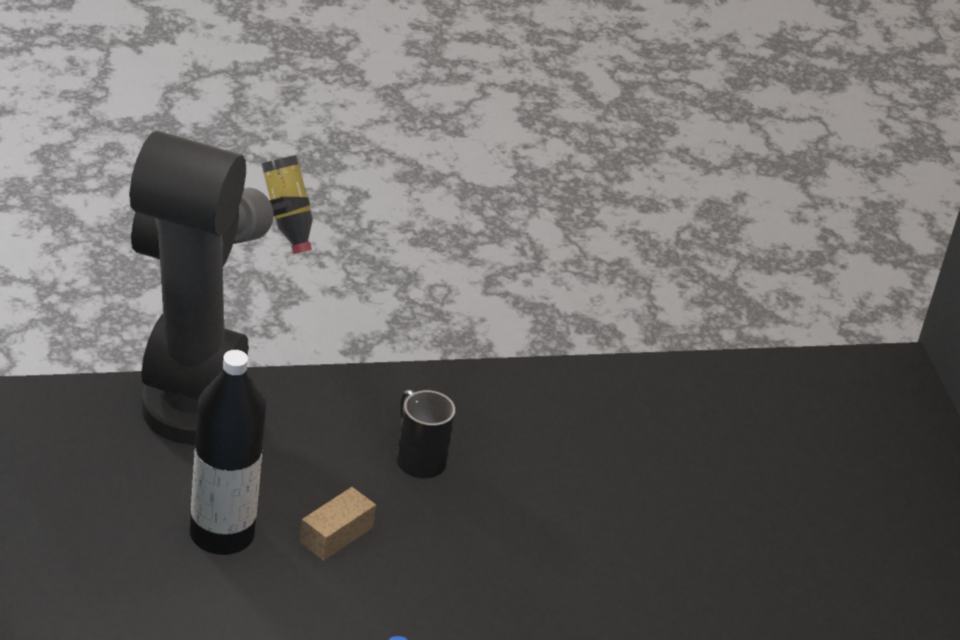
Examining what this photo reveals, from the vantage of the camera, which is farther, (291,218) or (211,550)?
(291,218)

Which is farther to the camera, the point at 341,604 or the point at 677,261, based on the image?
the point at 677,261

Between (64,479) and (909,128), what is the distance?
303.4 cm

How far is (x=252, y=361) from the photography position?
4800 millimetres

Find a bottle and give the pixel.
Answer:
[227, 459]

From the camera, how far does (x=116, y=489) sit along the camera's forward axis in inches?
128.60

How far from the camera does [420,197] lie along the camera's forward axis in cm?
529.4

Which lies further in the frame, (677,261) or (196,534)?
(677,261)

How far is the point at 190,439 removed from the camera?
3.341 meters

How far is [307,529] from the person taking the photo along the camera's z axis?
3.205 meters

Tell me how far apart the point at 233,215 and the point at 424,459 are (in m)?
0.475

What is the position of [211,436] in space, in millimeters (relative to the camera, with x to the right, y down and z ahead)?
(-345, 150, 3068)

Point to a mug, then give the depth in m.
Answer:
[425, 433], 3.305 m

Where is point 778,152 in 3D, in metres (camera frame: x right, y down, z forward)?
(0.701, -0.393, 5.605)

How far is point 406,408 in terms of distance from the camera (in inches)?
130.47

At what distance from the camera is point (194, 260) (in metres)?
3.120

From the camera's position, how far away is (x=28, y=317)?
189.70 inches

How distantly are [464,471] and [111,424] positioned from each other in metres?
0.502

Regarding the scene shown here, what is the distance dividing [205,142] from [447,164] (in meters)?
0.546
